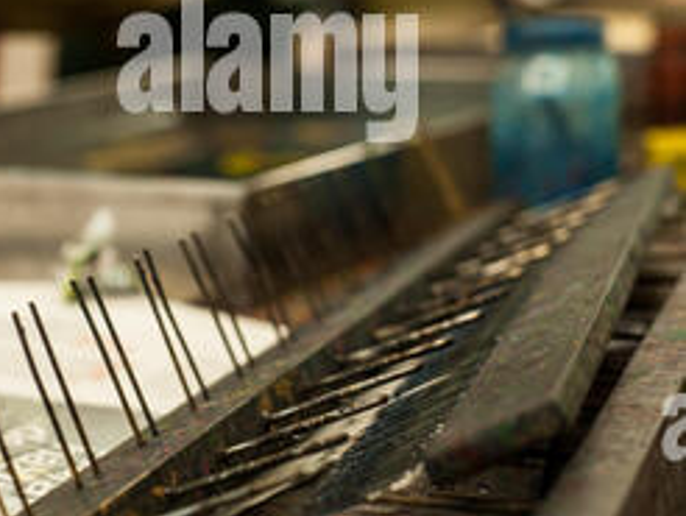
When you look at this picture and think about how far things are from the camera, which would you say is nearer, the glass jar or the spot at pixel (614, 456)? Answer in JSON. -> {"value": "spot at pixel (614, 456)"}
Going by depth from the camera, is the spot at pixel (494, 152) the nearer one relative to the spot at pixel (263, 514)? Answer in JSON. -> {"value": false}
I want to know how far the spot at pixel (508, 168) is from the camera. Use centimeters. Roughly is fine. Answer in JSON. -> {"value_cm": 122}
